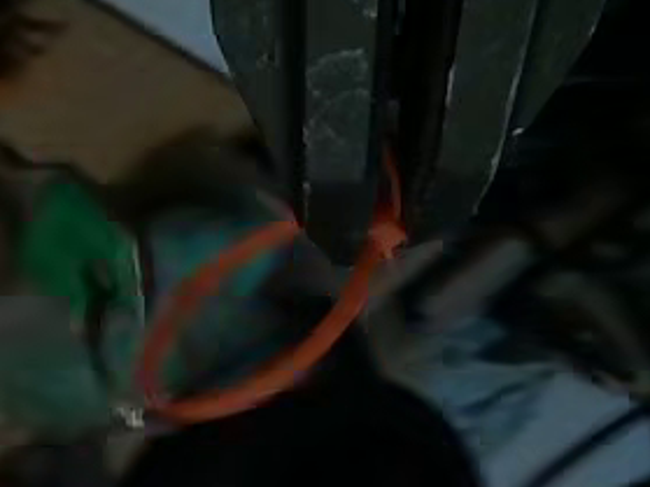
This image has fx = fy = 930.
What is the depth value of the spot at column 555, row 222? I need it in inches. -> 7.4
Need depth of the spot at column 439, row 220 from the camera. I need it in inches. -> 3.7
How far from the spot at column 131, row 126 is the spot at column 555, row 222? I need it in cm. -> 12.0
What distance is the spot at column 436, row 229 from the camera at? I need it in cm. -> 9.6
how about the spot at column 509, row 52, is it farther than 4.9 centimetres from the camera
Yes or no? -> Yes.
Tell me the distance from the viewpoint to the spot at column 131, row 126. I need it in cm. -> 25.0
